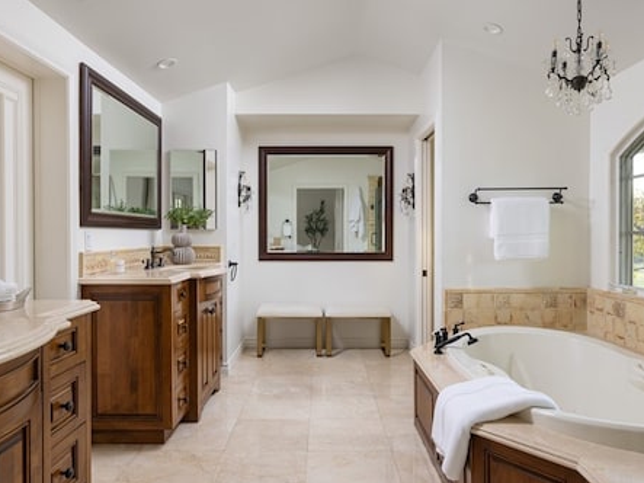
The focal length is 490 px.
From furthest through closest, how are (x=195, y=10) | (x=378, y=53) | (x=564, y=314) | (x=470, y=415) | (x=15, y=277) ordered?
1. (x=378, y=53)
2. (x=564, y=314)
3. (x=195, y=10)
4. (x=15, y=277)
5. (x=470, y=415)

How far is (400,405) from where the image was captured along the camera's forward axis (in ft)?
11.2

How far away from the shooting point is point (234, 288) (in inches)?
177

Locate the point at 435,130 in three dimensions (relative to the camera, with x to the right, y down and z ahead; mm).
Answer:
(875, -862, 3807)

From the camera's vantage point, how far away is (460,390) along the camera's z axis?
2165 mm

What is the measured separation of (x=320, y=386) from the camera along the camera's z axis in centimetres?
382

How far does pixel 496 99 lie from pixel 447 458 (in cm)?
258

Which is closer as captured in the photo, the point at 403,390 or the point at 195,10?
the point at 195,10

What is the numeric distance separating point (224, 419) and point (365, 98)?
2962 millimetres

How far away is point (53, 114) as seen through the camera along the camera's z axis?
8.47ft

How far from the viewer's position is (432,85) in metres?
3.90

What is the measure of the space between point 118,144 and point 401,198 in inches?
111

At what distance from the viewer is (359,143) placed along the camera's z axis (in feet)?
16.6

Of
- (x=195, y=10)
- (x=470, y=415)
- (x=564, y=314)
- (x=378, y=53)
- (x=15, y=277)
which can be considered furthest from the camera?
(x=378, y=53)

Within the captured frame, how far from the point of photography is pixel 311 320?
5031mm

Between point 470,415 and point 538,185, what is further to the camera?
point 538,185

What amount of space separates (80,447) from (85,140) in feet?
5.57

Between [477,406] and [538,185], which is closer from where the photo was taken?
[477,406]

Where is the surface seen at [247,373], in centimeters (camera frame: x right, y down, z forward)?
(-63, 112, 413)

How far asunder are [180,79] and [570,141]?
2.92 metres

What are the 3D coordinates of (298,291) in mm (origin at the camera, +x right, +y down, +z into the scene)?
(-244, 518, 5049)

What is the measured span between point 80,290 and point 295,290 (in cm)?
264

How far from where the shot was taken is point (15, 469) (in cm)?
125
